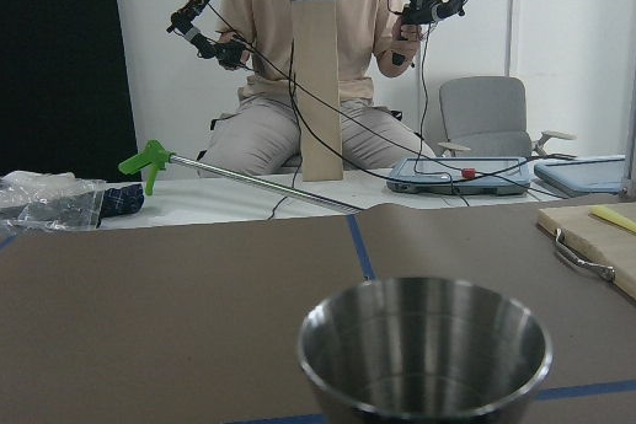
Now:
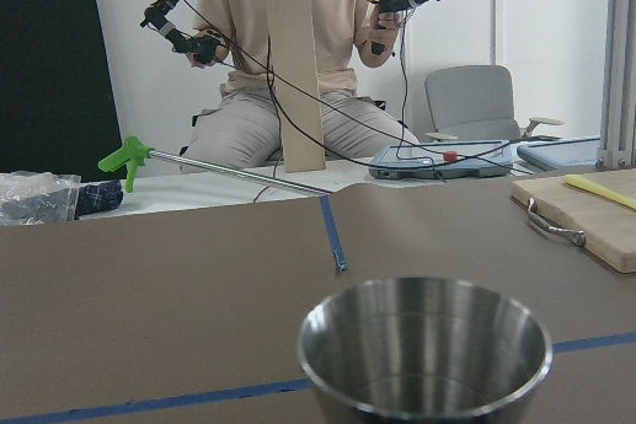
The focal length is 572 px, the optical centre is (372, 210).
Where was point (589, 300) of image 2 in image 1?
[622, 340]
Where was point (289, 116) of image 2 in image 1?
[309, 125]
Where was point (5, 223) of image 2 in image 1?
[31, 225]
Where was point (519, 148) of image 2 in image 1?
[536, 166]
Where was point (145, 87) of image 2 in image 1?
[162, 87]
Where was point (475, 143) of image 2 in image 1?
[492, 159]
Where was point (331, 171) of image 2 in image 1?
[349, 182]
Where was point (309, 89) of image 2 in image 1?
[330, 100]
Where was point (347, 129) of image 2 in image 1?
[363, 139]
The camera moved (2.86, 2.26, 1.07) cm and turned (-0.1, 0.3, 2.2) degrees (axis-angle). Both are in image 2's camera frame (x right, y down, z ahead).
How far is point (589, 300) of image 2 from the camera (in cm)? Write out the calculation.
Same point in image 1: (622, 340)
Lens distortion: small
Without the rotation = (622, 340) rotated by (0.1, -0.3, -2.2) degrees = (623, 329)
Parallax in x = 623 - 589 = 34 px
Pixels from centre = 623 - 372 = 251 px
Depth = (focal length * move right - pixels from centre * move ahead) / parallax = (572 * 2.86 - 251 * 1.07) / 34 = (1635.92 - 268.57) / 34 = 1367.35 / 34 = 40.2 cm
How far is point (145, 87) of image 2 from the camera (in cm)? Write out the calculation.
Same point in image 1: (162, 87)
Lens distortion: small
Without the rotation = (162, 87) rotated by (0.1, -0.3, -2.2) degrees = (154, 94)
Parallax in x = 154 - 145 = 9 px, too small to triangulate
Estimated depth ~ 240.1 cm
